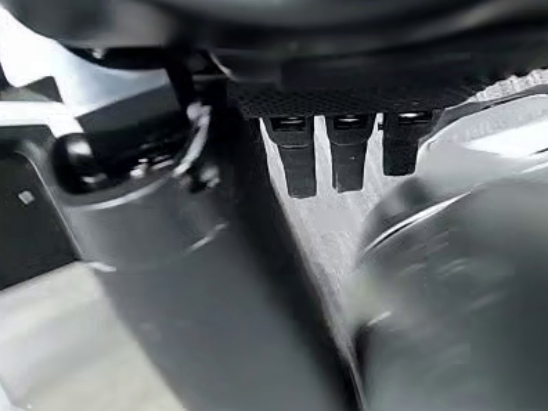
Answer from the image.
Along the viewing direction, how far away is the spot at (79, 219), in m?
0.068
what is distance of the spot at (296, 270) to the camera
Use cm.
8.3
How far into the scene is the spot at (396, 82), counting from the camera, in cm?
6.5
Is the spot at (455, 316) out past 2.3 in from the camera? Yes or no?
yes
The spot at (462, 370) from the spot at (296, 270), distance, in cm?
5.4
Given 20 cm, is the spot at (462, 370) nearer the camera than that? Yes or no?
yes
